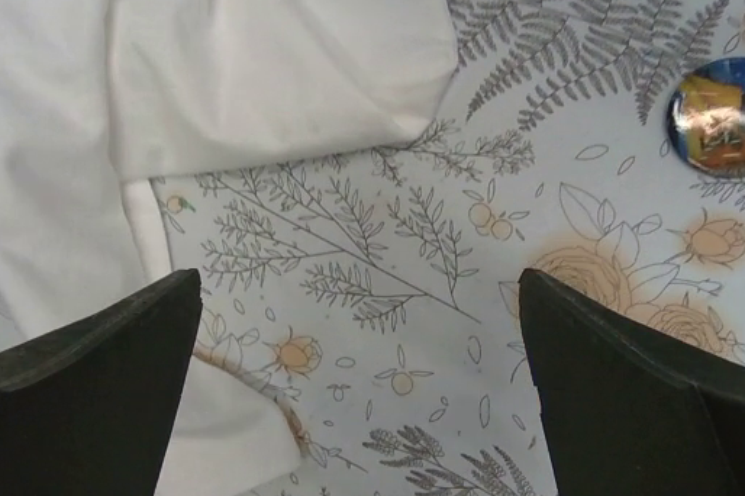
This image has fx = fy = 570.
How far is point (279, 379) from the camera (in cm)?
25.0
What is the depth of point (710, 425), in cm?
6.6
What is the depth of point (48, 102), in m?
0.227
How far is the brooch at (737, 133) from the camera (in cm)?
20.9
